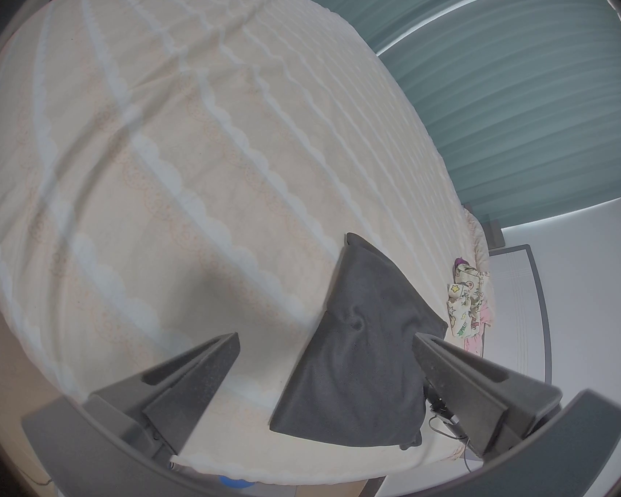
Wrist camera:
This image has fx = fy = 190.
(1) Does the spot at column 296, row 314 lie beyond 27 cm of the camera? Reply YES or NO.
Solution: NO
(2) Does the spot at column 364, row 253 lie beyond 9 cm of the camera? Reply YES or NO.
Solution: YES
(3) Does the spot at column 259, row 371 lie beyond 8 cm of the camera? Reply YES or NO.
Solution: YES
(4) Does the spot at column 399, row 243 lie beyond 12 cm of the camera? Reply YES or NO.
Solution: YES
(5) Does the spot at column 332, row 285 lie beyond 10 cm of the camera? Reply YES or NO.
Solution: YES
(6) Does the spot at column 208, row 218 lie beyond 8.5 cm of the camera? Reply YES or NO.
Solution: YES
